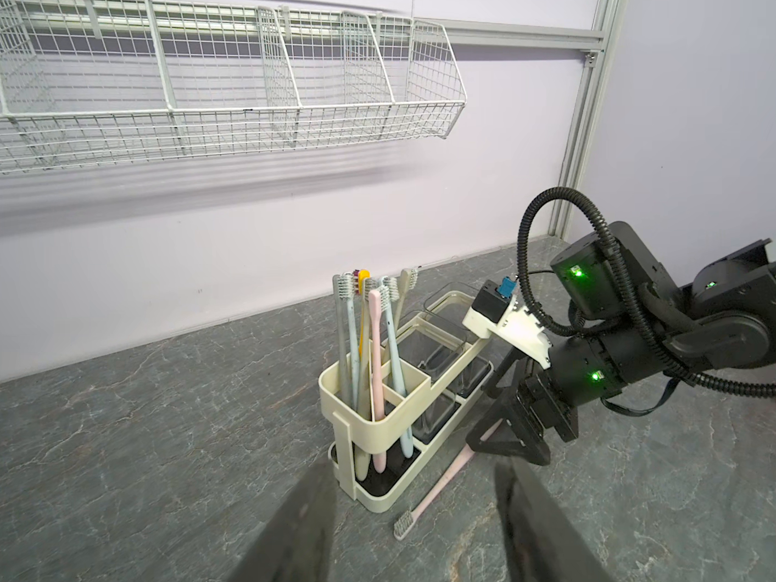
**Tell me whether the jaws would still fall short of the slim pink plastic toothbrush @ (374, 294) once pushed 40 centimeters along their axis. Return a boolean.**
False

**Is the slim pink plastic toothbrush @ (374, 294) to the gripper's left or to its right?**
Left, I think.

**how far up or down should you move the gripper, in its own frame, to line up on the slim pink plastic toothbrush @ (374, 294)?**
Shift 5.8 centimeters down.

